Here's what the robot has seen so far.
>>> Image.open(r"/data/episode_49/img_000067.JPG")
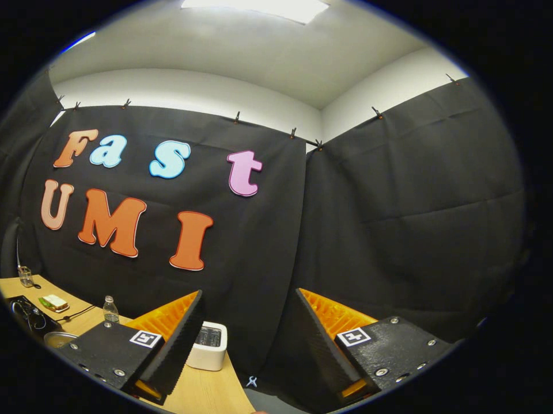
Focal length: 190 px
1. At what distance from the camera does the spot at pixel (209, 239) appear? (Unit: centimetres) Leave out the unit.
72.6
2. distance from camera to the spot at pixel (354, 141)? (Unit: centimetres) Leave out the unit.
74.0
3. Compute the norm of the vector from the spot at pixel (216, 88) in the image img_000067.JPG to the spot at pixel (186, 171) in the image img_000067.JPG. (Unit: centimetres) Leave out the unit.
116.2
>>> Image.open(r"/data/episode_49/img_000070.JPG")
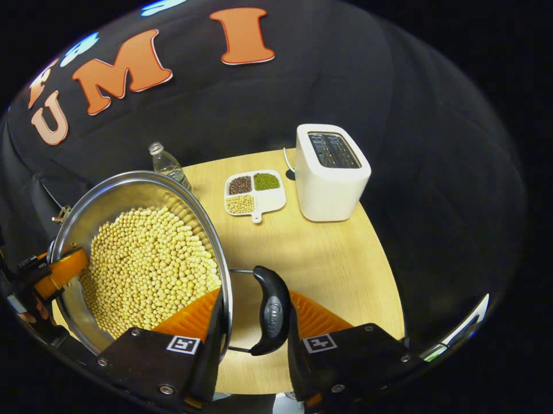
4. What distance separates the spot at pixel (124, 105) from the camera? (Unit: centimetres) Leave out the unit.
37.4
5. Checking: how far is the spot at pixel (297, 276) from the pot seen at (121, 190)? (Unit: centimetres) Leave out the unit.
32.5
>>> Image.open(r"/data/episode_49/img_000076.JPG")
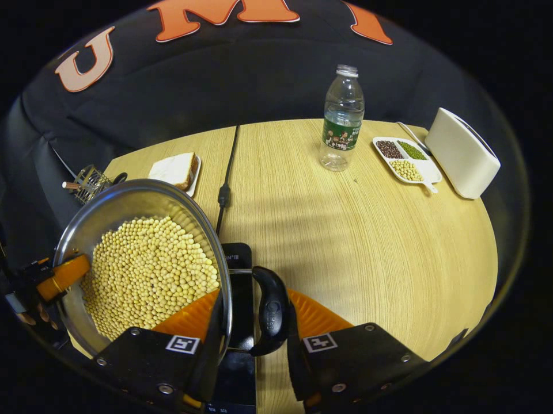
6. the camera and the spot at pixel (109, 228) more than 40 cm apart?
no
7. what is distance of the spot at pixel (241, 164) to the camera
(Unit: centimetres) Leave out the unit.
40.1
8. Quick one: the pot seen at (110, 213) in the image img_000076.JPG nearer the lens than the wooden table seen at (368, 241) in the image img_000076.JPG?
yes
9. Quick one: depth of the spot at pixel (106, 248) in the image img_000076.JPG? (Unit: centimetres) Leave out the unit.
18.0
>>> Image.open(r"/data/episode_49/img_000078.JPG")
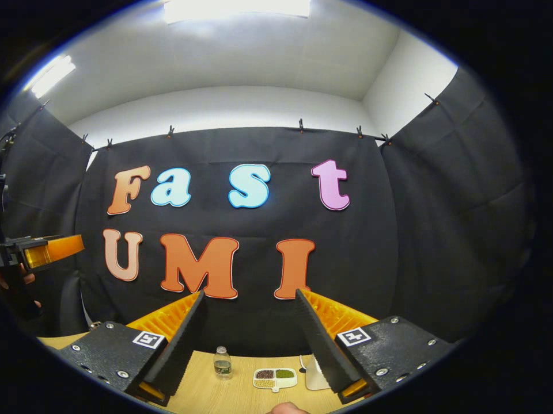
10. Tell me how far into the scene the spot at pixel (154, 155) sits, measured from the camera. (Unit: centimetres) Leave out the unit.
66.6
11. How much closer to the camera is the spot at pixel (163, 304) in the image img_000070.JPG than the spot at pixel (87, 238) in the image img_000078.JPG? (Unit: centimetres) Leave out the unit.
40.4
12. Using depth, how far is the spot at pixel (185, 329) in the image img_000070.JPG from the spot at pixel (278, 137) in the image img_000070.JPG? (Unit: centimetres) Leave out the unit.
70.4
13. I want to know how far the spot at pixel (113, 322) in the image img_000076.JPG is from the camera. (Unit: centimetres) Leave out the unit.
12.3
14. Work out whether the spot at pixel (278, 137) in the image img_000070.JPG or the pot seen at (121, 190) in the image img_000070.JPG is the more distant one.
spot at pixel (278, 137) in the image img_000070.JPG
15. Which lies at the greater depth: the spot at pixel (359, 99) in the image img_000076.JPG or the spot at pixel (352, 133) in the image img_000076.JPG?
spot at pixel (352, 133) in the image img_000076.JPG
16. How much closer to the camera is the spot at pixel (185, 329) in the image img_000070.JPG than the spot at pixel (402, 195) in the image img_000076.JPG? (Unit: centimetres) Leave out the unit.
26.3
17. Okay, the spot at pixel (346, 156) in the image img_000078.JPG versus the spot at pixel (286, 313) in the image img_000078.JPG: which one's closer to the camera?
spot at pixel (286, 313) in the image img_000078.JPG
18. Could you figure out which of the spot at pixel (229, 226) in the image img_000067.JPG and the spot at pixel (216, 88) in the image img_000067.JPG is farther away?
spot at pixel (216, 88) in the image img_000067.JPG
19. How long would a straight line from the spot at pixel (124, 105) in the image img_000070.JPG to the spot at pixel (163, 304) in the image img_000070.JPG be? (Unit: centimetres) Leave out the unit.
65.6
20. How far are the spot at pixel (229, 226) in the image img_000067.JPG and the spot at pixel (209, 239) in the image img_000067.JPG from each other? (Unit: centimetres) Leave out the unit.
10.1
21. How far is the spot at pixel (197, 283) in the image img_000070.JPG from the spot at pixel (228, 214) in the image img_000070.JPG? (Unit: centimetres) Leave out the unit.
28.9
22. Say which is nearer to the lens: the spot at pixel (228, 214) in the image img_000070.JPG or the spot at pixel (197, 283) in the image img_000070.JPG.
spot at pixel (197, 283) in the image img_000070.JPG
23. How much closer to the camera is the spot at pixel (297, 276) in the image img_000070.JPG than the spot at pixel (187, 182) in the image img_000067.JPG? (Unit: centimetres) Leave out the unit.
35.8
